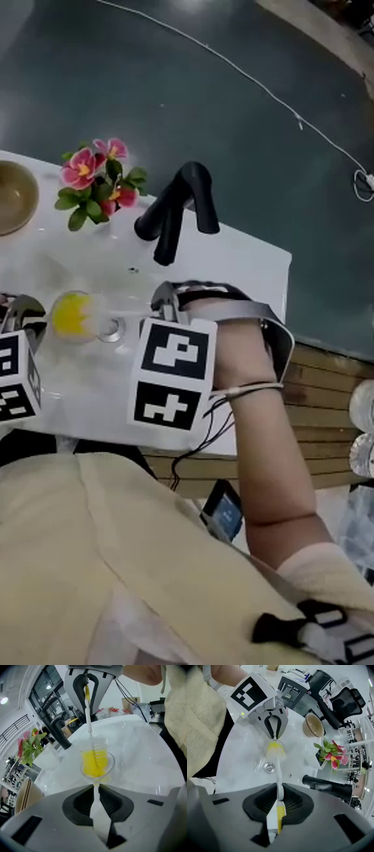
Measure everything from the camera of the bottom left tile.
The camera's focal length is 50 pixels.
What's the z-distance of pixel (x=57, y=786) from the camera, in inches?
4.6 inches

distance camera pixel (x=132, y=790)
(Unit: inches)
2.5 inches

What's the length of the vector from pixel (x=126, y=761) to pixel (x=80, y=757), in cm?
12.4 centimetres

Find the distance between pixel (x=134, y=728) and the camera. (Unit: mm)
162 millimetres

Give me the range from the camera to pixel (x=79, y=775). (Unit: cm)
12.0 centimetres

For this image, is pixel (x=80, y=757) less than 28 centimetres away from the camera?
Yes

